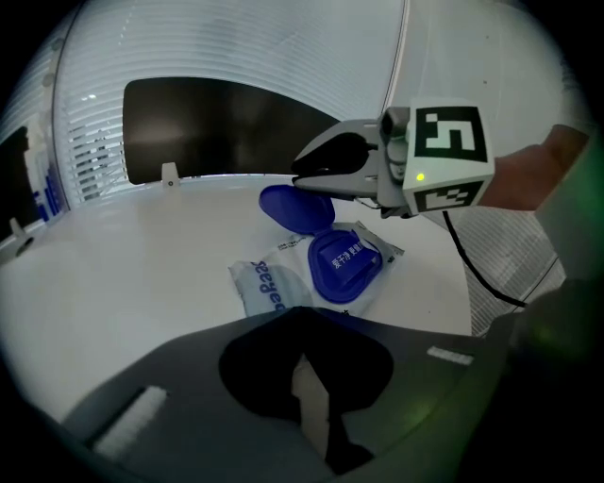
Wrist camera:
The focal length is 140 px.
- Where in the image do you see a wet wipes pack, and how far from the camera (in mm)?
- (268, 289), 117 mm
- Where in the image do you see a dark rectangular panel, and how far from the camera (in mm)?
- (218, 127), 258 mm
